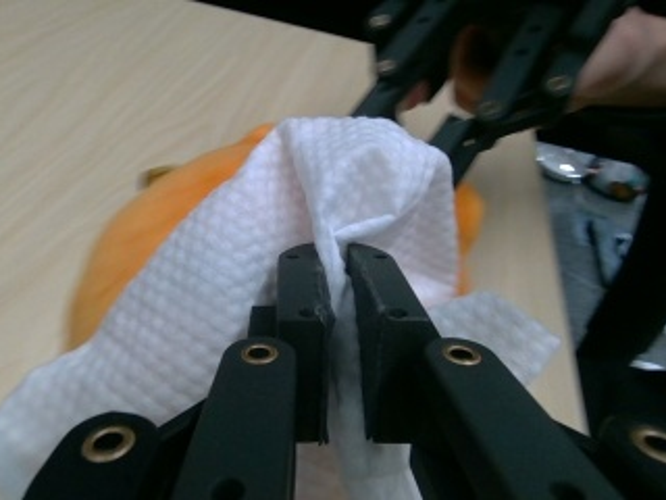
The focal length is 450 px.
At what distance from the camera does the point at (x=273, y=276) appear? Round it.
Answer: around 11cm
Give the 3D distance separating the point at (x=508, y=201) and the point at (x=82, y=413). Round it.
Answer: around 29cm
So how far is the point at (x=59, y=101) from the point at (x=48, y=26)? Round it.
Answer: around 13cm
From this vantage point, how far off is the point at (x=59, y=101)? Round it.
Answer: around 30cm
